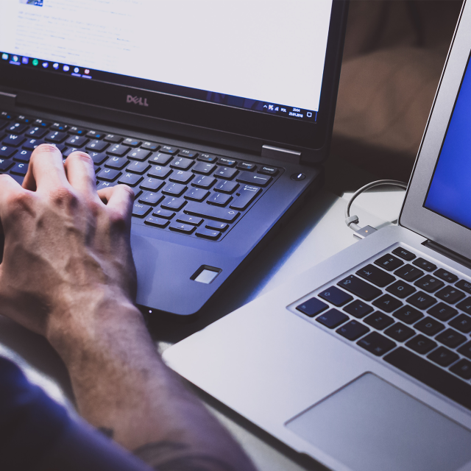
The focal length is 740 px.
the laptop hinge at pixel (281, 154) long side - 0.04 metres
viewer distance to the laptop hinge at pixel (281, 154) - 0.67 metres
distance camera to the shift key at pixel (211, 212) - 0.60 metres
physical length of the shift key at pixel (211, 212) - 0.04 metres
